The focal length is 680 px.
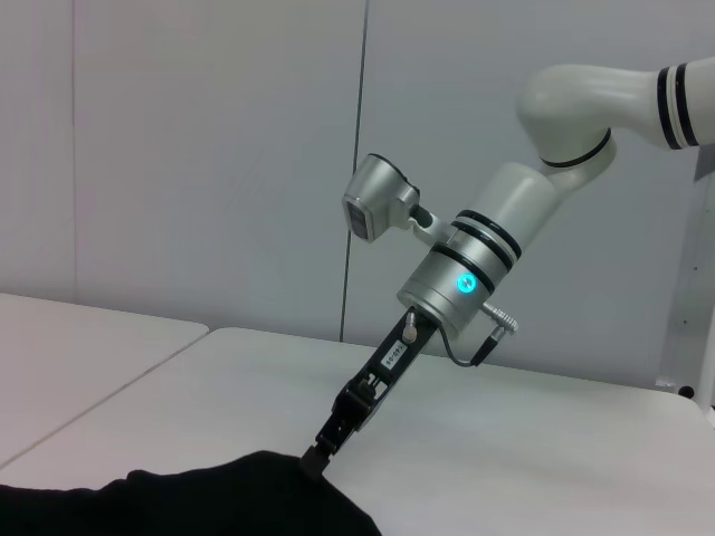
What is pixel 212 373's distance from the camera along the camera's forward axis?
2.322 ft

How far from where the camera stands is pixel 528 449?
0.599 metres

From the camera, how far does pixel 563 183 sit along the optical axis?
52.6 cm

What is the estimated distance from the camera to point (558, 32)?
0.719 meters

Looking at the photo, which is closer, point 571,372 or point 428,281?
point 428,281

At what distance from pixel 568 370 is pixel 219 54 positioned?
1.803ft

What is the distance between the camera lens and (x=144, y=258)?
87.6 centimetres

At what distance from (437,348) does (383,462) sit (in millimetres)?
290

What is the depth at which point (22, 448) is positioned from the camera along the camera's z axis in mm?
531

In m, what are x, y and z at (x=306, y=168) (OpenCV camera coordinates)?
(-0.052, -0.123, 0.808)

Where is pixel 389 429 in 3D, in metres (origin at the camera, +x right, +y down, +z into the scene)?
(0.035, 0.143, 0.615)

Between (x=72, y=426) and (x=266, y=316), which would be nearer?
(x=72, y=426)

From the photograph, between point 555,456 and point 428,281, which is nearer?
point 428,281

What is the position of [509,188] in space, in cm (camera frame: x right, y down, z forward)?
(11.4, -6.0, 48.8)

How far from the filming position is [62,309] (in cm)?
86.6

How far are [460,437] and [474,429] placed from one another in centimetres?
2.4

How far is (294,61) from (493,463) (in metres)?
0.490

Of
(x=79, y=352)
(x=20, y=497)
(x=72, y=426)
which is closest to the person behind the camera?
(x=20, y=497)

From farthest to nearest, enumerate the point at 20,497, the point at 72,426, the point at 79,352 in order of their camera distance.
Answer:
the point at 79,352, the point at 72,426, the point at 20,497

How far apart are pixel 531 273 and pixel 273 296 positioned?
31.4cm

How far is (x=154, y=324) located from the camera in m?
0.841

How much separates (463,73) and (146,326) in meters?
0.475

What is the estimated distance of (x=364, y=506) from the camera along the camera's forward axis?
0.491 meters
